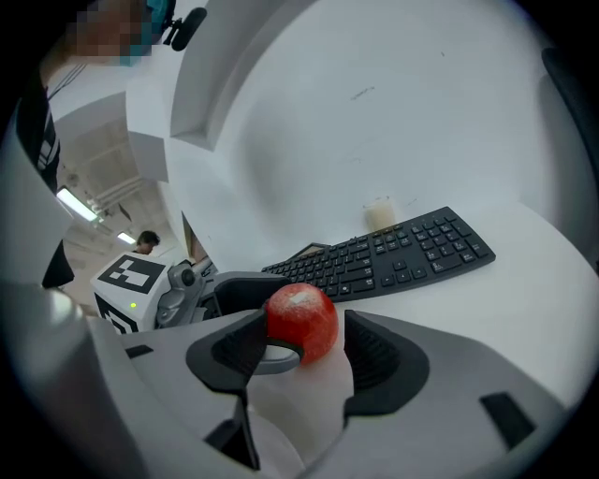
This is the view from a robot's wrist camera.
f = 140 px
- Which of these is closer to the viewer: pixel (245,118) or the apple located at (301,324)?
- the apple located at (301,324)
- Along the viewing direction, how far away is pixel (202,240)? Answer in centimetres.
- 67.7 cm
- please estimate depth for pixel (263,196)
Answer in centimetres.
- 49.7 cm
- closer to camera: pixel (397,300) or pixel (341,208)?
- pixel (397,300)
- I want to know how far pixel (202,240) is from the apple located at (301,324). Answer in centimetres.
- 77.5 cm
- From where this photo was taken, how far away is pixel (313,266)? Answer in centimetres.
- 26.8 cm
